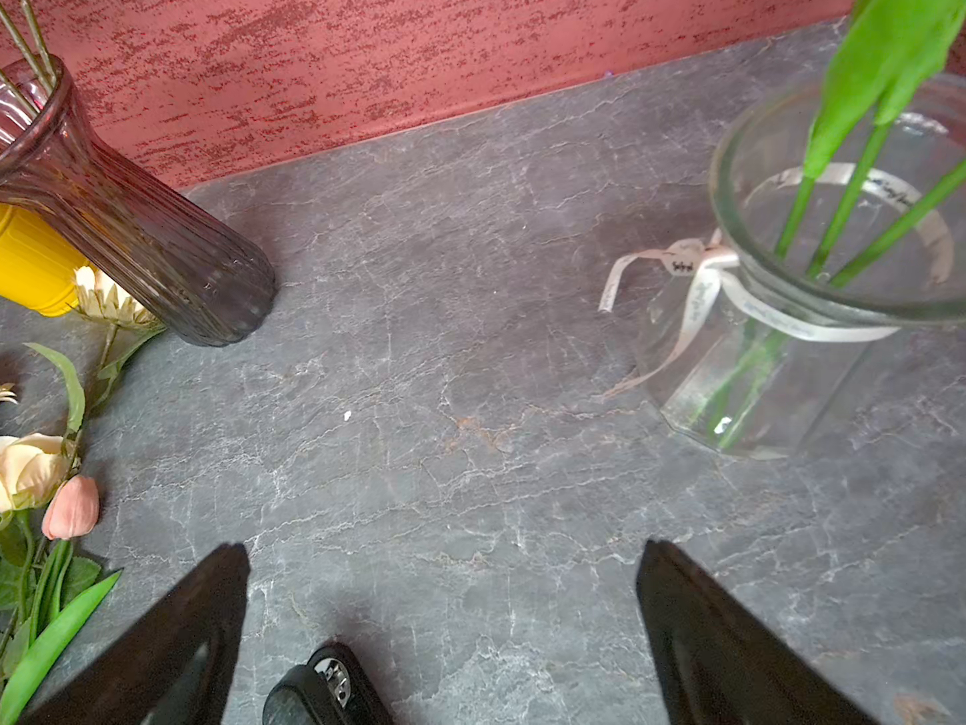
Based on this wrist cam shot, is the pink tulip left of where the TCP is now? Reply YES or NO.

YES.

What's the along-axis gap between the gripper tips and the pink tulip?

18.9 centimeters.

